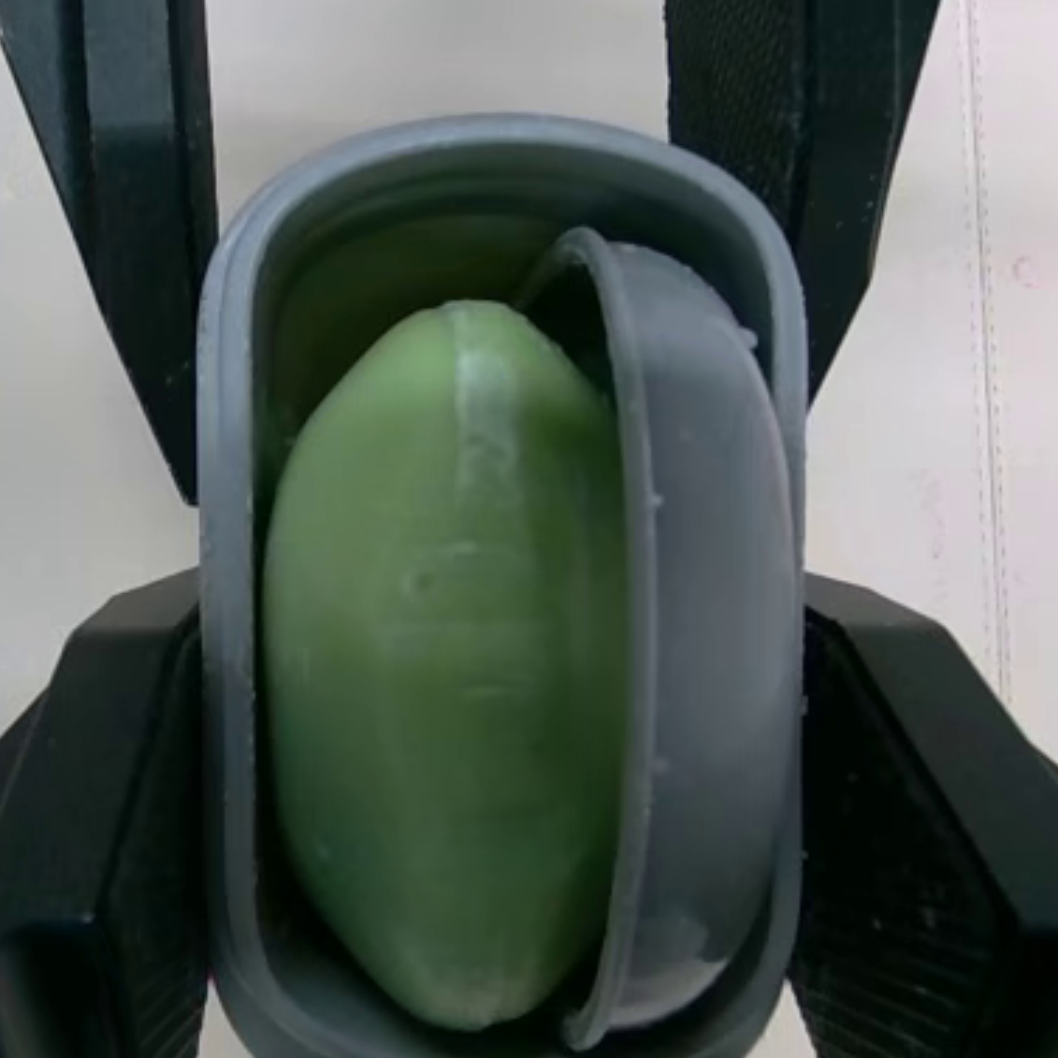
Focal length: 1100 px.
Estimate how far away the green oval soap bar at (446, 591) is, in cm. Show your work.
Actual size ≈ 4.5 cm
Edges: (446, 304), (446, 1025)
Size in the image = 1025 - 304 = 721 px
Depth = focal length * actual size / size in the image = 1100 * 4.5 / 721 = 6.9 cm
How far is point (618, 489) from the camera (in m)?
0.065
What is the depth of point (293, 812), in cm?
7.0
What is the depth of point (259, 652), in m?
0.071
